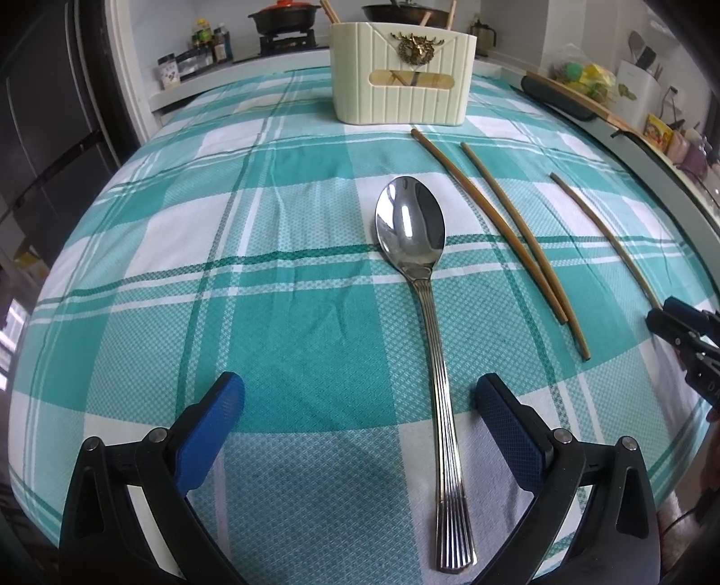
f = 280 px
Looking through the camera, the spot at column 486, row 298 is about 133 millimetres away.
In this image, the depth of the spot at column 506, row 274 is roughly 142 millimetres.
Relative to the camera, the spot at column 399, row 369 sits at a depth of 113 millimetres.
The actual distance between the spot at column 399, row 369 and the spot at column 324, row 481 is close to 55 millimetres.
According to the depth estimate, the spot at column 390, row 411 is 103 millimetres from the camera.
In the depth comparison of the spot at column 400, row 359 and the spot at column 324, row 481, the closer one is the spot at column 324, row 481.
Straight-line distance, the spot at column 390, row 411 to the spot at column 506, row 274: 99 millimetres.
